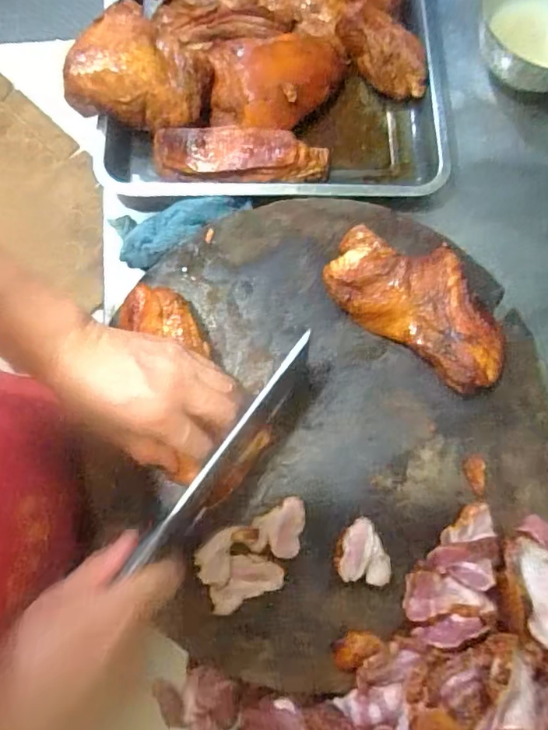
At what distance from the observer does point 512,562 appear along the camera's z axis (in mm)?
429

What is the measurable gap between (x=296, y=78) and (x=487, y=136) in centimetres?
24.4

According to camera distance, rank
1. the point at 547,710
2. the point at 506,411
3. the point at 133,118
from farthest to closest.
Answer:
the point at 133,118, the point at 506,411, the point at 547,710

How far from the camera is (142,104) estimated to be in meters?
0.565

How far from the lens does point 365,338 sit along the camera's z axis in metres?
0.503

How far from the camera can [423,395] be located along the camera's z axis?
489mm

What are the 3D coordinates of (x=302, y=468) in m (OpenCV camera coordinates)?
(0.026, 0.088, 0.487)

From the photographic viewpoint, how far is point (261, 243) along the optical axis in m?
0.516

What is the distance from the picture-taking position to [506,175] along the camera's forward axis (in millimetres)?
606

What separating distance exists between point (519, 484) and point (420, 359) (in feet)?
0.437

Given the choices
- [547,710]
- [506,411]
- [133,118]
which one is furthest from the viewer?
[133,118]

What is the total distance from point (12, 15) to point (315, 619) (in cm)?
195.3

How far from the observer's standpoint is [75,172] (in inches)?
56.94

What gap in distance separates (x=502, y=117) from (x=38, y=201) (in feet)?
4.153

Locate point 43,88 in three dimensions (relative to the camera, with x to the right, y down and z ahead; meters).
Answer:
(-0.667, -0.803, 1.504)

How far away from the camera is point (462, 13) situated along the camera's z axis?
61.2 cm

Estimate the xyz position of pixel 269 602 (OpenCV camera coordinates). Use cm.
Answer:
(-0.2, 18.6, 45.9)

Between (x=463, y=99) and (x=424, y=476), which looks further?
(x=463, y=99)

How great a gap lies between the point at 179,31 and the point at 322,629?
64.8 centimetres

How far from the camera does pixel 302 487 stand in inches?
19.07

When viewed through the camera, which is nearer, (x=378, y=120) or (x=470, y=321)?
(x=470, y=321)

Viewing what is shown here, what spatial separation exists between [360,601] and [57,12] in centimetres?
188.9

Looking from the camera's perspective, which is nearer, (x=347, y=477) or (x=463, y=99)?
(x=347, y=477)
